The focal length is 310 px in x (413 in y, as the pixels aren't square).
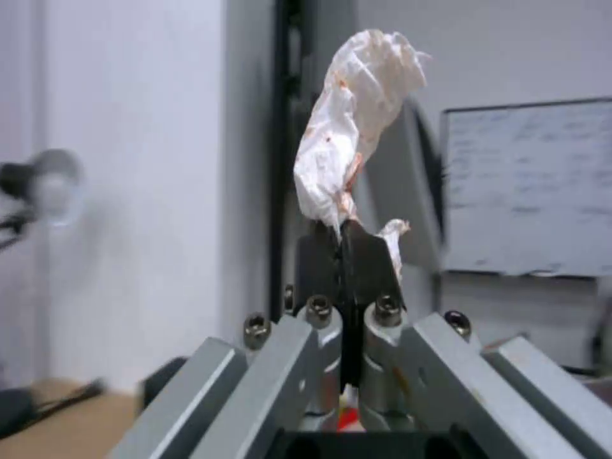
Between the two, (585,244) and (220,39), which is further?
(585,244)

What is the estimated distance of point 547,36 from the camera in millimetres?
2123

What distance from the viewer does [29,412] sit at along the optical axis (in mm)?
679

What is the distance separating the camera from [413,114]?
133.3 centimetres

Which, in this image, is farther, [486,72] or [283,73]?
[486,72]

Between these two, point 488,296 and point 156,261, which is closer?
point 156,261

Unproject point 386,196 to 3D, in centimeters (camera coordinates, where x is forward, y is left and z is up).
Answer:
(165.6, -42.3, 13.7)

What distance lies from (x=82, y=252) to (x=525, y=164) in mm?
2693

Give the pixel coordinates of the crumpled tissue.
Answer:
(353, 121)

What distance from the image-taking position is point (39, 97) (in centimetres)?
82.7

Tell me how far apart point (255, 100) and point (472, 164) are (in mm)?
2090

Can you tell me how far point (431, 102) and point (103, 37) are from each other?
2.21 m

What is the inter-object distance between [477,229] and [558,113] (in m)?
0.81

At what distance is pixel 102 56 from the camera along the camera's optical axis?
0.78 meters

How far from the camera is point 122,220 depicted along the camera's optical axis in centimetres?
78.9

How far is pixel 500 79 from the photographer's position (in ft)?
7.28

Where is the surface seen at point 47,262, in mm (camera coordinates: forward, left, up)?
(851, 718, -66)

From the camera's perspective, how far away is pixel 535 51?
2147 mm
